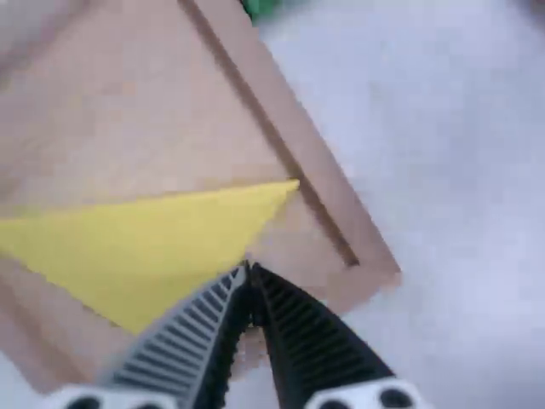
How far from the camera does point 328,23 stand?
111 mm

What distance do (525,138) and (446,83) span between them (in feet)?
0.099

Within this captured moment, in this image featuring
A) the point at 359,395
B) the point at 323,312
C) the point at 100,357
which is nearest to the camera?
the point at 359,395

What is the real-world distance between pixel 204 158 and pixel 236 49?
3.2 centimetres

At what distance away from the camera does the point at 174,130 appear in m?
0.115

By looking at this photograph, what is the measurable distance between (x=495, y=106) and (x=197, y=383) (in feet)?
0.366

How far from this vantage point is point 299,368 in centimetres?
8.8

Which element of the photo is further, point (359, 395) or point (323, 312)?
point (323, 312)

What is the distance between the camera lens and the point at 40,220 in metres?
0.120

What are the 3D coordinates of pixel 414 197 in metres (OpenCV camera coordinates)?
(0.048, -0.001, 0.123)

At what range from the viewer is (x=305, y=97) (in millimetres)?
114

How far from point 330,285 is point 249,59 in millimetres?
74

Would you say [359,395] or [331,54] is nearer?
[359,395]

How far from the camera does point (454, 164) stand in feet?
0.395

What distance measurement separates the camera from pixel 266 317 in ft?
0.354

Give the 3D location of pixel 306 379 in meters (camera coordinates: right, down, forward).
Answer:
(0.009, 0.039, 0.085)

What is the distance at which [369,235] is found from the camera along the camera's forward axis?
0.121 meters

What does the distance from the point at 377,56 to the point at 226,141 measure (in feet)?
0.166

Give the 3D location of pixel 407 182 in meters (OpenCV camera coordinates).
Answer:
(0.045, -0.005, 0.122)

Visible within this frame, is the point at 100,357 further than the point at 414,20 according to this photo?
Yes

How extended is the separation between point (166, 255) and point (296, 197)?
0.045m

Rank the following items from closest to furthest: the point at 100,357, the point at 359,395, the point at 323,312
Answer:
the point at 359,395 < the point at 323,312 < the point at 100,357

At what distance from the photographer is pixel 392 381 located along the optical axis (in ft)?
0.256
